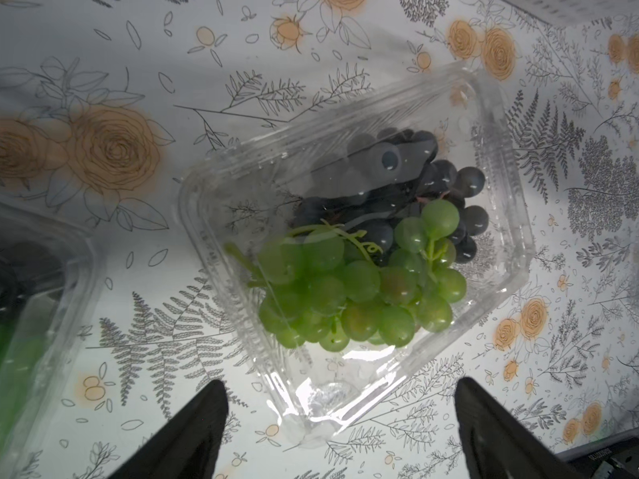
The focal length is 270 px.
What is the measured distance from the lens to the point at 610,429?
32.7 centimetres

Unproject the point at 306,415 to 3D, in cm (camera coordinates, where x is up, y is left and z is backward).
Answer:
(-11.9, 0.8, -19.7)

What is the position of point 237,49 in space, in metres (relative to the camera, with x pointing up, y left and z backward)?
(0.106, 0.048, -0.164)

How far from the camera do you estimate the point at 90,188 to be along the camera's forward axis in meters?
0.150

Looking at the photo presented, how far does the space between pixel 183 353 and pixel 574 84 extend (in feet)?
1.339

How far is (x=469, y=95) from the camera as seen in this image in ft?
0.708

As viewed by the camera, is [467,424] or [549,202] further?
[549,202]

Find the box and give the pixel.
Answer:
(352,232)

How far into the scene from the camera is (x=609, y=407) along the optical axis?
1.056 feet

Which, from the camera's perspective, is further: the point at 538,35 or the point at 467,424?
the point at 538,35

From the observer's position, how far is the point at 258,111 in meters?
0.170

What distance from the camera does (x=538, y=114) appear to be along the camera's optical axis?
24.1 cm

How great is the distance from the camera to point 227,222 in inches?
6.70

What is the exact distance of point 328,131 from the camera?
18.4 cm

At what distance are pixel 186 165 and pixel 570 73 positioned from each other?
1.171 feet

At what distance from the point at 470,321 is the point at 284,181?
7.88 inches

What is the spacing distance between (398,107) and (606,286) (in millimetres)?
334

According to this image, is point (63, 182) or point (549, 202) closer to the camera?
point (63, 182)
